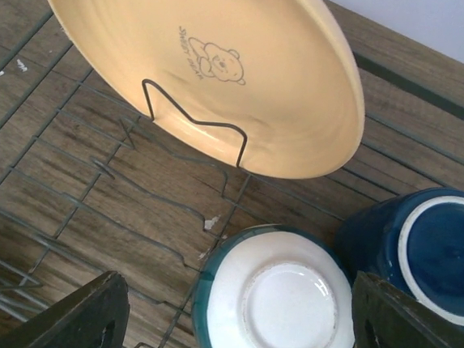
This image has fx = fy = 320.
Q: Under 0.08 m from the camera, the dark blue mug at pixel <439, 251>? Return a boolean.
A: False
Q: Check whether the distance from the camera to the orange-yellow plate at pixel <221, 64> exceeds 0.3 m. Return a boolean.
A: False
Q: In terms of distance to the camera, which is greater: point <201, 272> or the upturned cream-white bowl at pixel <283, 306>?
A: Point <201, 272>
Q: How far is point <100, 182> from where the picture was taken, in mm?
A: 273 mm
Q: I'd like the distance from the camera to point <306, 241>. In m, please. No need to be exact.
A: 0.20 m
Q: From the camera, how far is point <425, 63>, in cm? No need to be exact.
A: 35 cm
